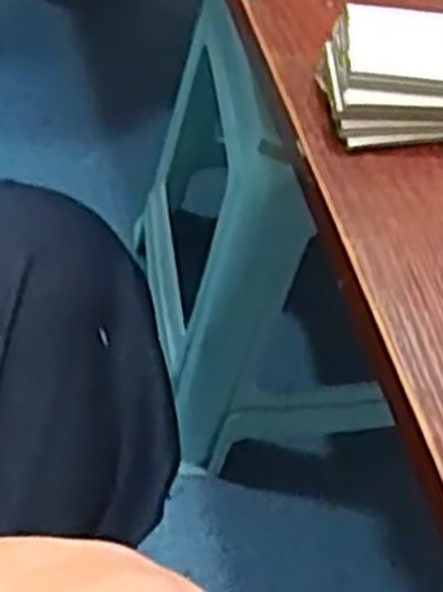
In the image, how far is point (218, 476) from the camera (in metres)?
1.04

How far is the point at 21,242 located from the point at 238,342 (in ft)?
1.59

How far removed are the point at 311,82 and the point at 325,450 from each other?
29.10 inches

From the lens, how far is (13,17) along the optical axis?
4.409 feet

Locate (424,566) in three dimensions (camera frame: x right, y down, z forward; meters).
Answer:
(0.198, 0.264, 0.982)

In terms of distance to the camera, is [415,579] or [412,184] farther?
[415,579]

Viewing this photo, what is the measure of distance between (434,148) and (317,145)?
3.9 cm

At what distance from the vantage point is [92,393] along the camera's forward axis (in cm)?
41.9

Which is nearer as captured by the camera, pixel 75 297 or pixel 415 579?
pixel 75 297

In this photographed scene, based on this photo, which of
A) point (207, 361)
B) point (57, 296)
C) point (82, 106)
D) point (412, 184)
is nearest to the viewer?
point (412, 184)

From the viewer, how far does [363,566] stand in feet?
3.28

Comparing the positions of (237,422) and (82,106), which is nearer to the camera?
(237,422)

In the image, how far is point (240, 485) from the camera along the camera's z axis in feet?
3.41

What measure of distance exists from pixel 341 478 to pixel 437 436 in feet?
2.56

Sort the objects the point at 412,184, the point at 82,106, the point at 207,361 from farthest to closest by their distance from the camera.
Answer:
the point at 82,106, the point at 207,361, the point at 412,184

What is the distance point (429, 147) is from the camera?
0.32m

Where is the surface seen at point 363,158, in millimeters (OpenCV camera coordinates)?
(46, -45, 316)

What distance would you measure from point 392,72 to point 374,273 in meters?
0.07

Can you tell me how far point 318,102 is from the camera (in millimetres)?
325

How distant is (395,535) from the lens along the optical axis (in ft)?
3.28

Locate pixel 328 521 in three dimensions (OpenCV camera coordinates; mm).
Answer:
(108, 229, 1018)

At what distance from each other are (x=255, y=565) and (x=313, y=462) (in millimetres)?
120

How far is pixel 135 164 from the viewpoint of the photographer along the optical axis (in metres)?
1.27
